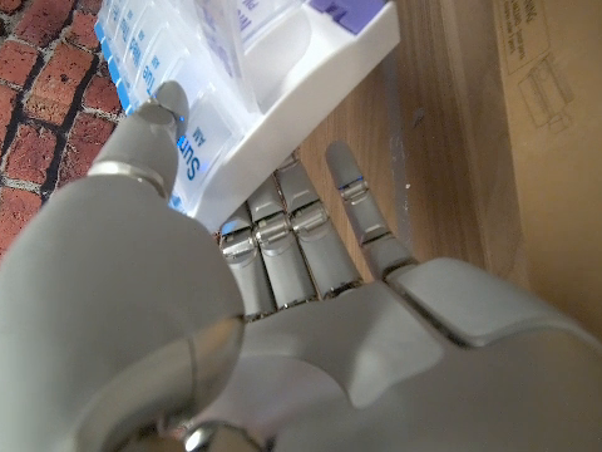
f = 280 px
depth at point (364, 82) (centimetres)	42.3
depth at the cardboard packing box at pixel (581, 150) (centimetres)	13.8
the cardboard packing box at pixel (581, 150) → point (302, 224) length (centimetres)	12.2
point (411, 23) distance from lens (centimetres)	35.1
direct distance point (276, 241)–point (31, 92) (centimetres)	54.9
